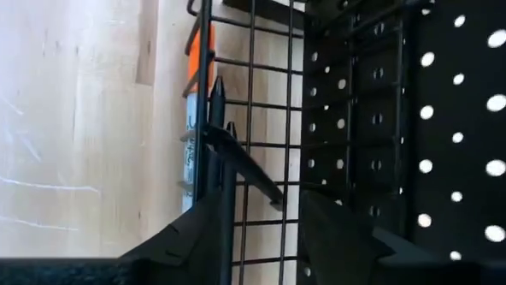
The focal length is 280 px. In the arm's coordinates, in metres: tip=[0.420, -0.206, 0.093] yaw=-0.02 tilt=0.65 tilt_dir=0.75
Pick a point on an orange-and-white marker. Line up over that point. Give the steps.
Orange-and-white marker: pixel (192, 120)
Going straight down, the gripper lands at: (190, 191)
Error right in the picture ~ -0.009 m
Error up in the picture ~ 0.043 m
Picture right, in the arm's axes = (cos(yaw), sin(yaw)) = (cos(-0.02), sin(-0.02)) = (1.000, -0.020)
Picture up, in the arm's axes = (-sin(yaw), cos(yaw)) = (0.020, 1.000)
Move = error right * picture right + error up * picture up = -0.009 * (1.000, -0.020) + 0.043 * (0.020, 1.000) = (-0.008, 0.043) m
Target = tip + move = (0.420, -0.206) + (-0.008, 0.043) = (0.412, -0.163) m
Length of the move = sqrt((-0.008)**2 + 0.043**2) = 0.044 m
Lined up before the move (within 0.02 m)? 0.044 >= 0.02, so no
